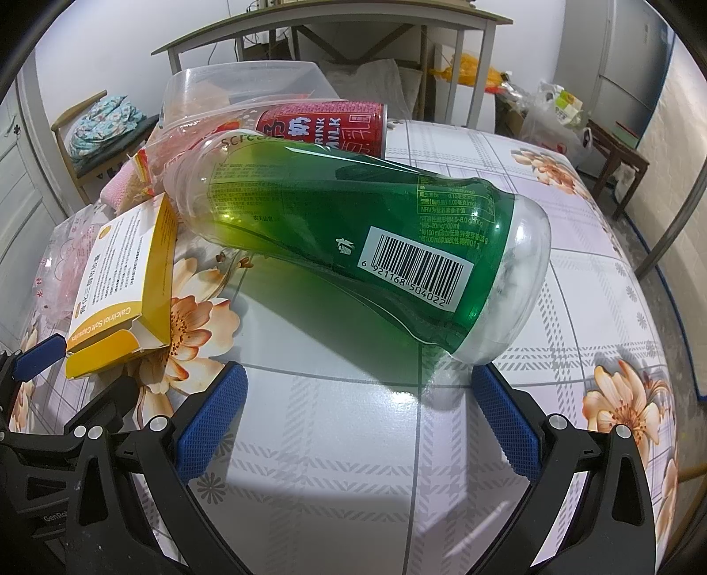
est. distance the red milk can at [322, 126] to the surface at [344, 160] ... 0.087 m
the green plastic bottle at [353, 239] range from camera ... 0.096 m
camera-to-surface at [240, 168] distance ... 0.109 m
the surface at [279, 333] ↔ the green plastic bottle at [353, 239] distance ... 0.068 m
camera-to-surface at [344, 160] distance ... 0.100 m
